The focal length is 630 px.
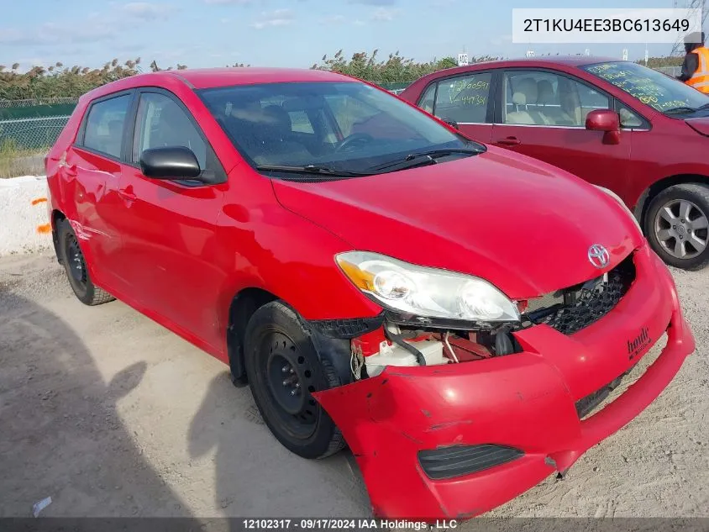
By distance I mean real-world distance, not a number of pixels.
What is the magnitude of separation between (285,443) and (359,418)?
0.77 metres

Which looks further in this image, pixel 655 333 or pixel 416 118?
pixel 416 118

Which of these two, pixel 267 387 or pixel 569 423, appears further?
pixel 267 387

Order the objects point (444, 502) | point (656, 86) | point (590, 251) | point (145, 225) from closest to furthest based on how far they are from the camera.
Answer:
1. point (444, 502)
2. point (590, 251)
3. point (145, 225)
4. point (656, 86)

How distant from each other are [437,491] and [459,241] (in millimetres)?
896

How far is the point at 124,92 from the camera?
403cm

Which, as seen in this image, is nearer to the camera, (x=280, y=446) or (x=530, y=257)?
(x=530, y=257)

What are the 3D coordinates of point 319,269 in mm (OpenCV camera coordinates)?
(-133, 13, 2392)

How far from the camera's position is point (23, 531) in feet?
8.33

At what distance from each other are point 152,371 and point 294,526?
5.65 ft

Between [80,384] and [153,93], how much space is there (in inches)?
69.8

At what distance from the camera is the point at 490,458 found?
2151mm

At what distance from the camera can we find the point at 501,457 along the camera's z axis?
2157 mm

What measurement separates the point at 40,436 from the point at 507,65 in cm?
489

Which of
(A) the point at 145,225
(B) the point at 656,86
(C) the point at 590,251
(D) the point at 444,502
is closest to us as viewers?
(D) the point at 444,502

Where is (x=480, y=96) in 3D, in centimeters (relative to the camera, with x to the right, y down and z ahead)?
(123, -165, 610)

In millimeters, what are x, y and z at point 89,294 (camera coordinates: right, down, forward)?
(-2051, 221, 4850)

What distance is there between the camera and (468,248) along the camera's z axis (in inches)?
92.1

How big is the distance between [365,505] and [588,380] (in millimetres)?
1008

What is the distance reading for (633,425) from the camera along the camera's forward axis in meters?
2.91

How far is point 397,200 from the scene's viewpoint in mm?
2645

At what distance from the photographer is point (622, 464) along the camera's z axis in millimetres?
2643

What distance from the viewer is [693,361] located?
3411 mm
